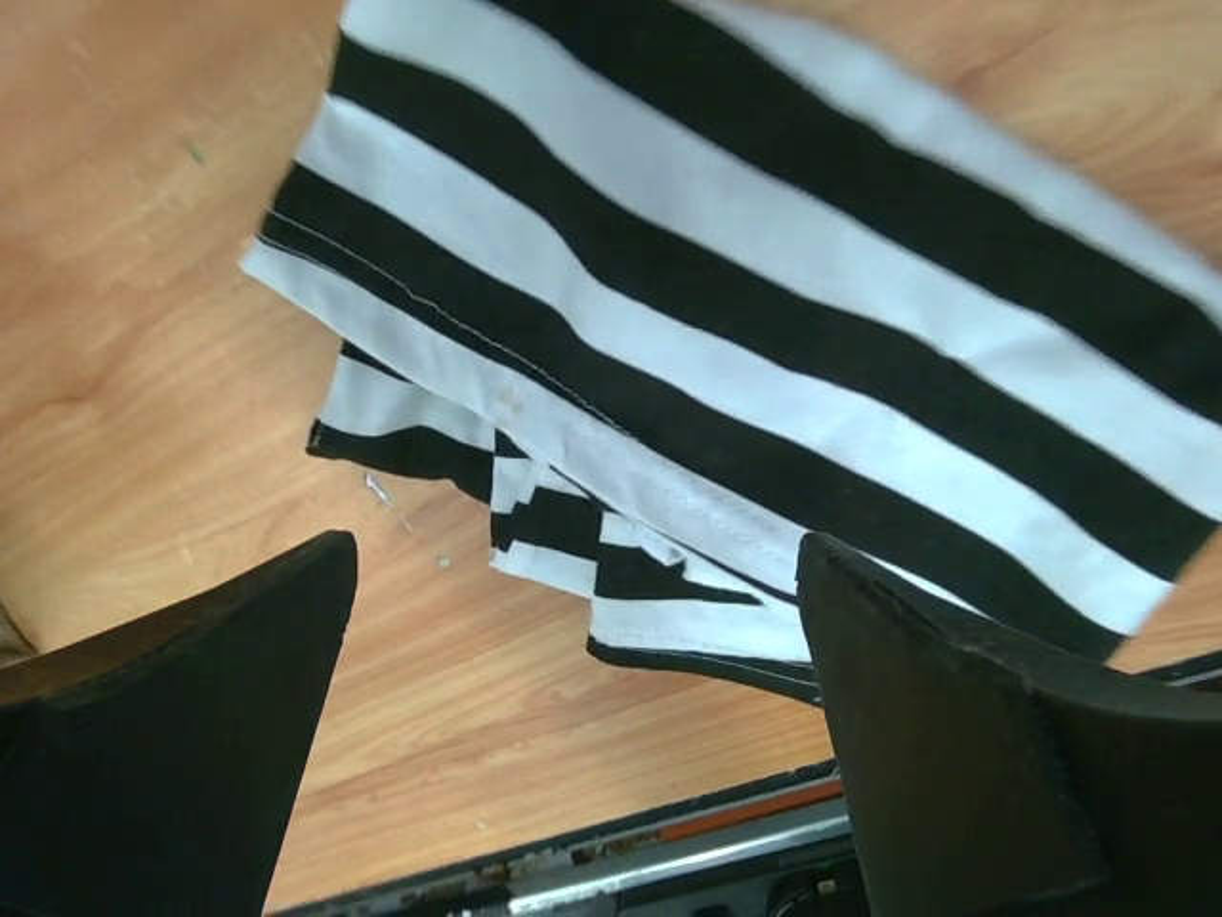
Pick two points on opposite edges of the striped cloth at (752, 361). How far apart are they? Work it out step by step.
Physical size ≈ 25.3 cm
Endpoints: (326, 94), (1150, 611)
Apparent size = √((1150 - 326)² + (611 - 94)²) = 973 px
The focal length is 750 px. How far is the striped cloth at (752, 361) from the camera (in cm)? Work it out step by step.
Distance from the camera = focal length · physical size / apparent size = 750 · 25.3 / 973 = 19.5 cm
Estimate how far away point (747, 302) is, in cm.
18.4
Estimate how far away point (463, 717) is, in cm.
28.5
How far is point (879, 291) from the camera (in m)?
0.179
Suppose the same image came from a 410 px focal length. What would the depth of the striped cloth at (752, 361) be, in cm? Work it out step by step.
Distance from the camera = focal length · physical size / apparent size = 410 · 25.3 / 973 = 10.7 cm
